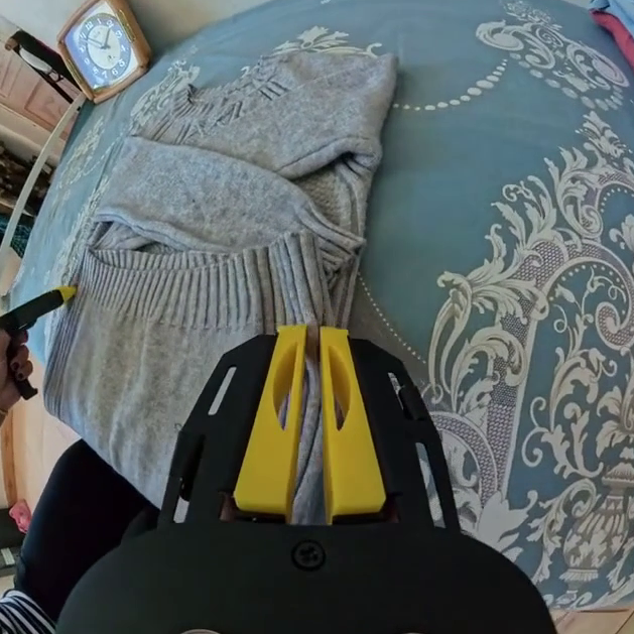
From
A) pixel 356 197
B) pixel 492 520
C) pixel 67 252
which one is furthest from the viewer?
pixel 67 252

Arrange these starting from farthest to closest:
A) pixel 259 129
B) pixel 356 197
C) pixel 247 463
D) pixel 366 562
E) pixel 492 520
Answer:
pixel 259 129
pixel 356 197
pixel 492 520
pixel 247 463
pixel 366 562

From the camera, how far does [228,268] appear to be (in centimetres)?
23.7

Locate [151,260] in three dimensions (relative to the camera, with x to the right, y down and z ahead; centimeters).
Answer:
(-19.0, -6.7, 29.0)

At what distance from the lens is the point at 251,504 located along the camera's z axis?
0.055 metres

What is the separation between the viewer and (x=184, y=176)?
11.66 inches

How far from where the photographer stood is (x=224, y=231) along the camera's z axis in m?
0.256

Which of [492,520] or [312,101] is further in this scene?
[312,101]

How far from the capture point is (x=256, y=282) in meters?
0.217

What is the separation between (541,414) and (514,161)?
0.673ft

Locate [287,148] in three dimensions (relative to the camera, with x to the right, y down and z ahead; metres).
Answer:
(-0.027, -0.163, 0.247)

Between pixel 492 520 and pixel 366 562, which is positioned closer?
pixel 366 562

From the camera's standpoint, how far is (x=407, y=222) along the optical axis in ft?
0.701

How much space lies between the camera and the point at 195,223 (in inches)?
10.66

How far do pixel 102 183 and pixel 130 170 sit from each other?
16.1 cm

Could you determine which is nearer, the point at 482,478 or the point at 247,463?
the point at 247,463

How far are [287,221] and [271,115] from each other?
0.534 feet

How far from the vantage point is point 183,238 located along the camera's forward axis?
0.860ft

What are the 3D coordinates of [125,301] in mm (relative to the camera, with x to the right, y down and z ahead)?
(-225, -21, 287)

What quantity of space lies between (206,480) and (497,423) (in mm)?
183

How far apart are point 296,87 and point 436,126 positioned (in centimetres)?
17.4

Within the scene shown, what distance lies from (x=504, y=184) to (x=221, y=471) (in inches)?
10.48

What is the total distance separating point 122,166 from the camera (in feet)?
1.252
